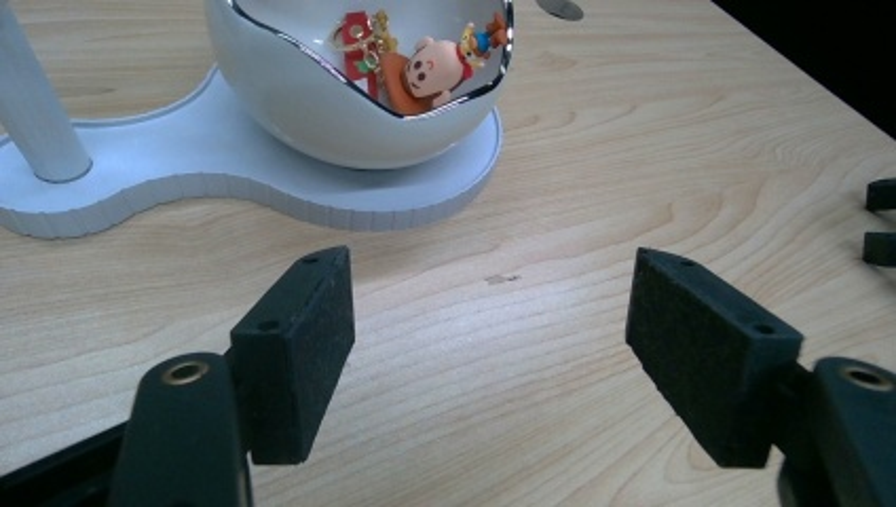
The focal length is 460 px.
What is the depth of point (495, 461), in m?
0.178
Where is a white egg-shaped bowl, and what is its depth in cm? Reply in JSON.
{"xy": [277, 55], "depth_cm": 16.2}
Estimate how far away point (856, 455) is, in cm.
5.0
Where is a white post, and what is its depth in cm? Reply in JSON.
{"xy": [34, 121], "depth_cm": 17.0}
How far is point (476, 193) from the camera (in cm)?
25.8
